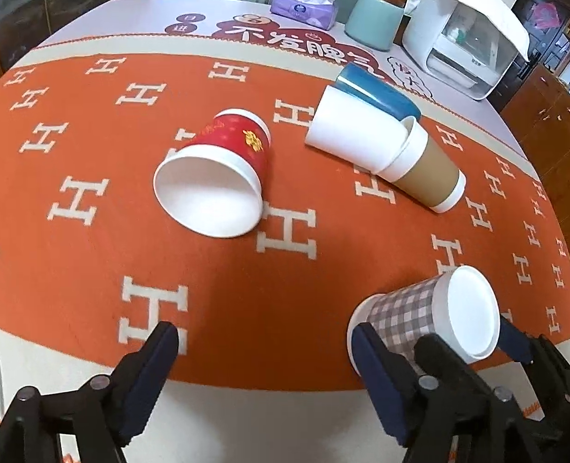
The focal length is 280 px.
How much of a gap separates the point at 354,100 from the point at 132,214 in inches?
8.71

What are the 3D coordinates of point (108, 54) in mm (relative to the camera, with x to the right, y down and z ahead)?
(-260, -276, 303)

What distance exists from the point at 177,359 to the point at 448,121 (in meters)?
0.555

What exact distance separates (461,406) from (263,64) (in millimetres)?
424

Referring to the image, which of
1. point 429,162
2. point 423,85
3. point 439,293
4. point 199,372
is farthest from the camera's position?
point 423,85

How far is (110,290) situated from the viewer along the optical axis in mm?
165

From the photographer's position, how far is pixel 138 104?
0.846ft

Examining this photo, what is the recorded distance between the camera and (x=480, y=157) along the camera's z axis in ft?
1.357

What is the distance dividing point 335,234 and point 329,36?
50.7 centimetres

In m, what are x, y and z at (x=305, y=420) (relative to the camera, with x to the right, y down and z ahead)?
(0.016, 0.125, 0.158)

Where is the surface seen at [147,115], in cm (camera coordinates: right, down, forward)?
(-14.0, -12.3, 25.2)

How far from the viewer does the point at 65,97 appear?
24.2 centimetres

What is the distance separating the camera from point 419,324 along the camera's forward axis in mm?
137

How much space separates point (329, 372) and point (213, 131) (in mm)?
183

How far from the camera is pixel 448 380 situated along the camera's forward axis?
105 mm

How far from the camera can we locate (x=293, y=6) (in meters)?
0.482

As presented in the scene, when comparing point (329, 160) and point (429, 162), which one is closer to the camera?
point (429, 162)

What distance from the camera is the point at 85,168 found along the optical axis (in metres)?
0.204

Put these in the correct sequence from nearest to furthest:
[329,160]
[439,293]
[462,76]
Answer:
[439,293], [329,160], [462,76]

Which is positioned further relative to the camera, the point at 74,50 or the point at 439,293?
the point at 74,50

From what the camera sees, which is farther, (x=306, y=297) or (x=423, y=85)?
(x=423, y=85)

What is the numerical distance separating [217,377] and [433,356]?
0.129 meters

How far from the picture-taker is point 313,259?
220 mm
